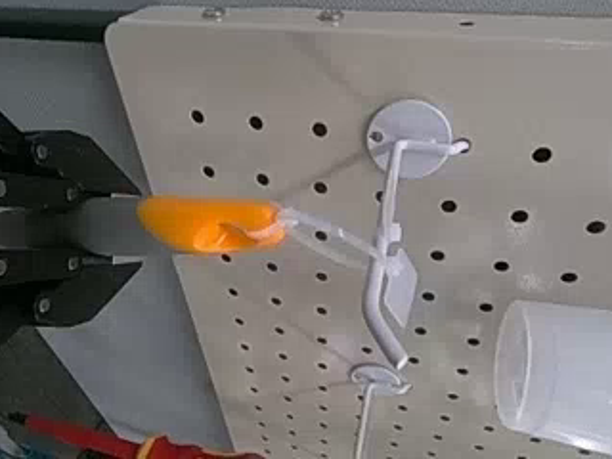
- How big is the depth gap between the spot at (603,234) and the white hook at pixel (375,308)? Answer in a sentence.
- The gap is 0.063 meters.
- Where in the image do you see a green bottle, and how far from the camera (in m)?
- The camera can't see the green bottle from here.
- The spot at (333,132) is how far from the camera? Tell me briefly.
- Looks like 0.175 meters.
